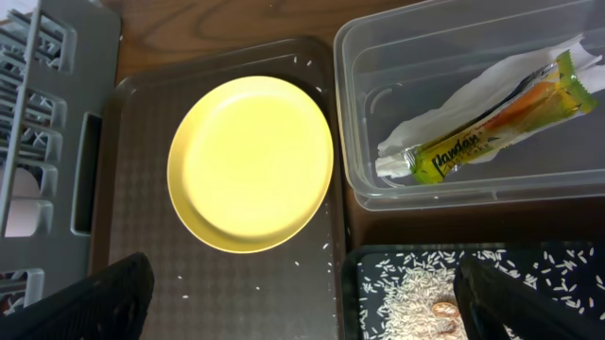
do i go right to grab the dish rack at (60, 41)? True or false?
false
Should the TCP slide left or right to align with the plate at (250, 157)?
left
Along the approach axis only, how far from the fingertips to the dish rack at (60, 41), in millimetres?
320 millimetres
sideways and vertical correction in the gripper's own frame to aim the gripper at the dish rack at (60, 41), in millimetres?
289 millimetres to the left, 59 millimetres up
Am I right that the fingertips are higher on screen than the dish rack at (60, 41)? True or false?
false
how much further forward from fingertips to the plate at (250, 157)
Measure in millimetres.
236 millimetres
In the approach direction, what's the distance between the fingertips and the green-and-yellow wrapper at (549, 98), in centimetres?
15.4 centimetres
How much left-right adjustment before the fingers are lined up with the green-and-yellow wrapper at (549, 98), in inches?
7.2 inches to the right
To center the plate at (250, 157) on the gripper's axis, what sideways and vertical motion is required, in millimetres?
54 millimetres to the left, 56 millimetres down
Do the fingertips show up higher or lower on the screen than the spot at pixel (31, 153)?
lower
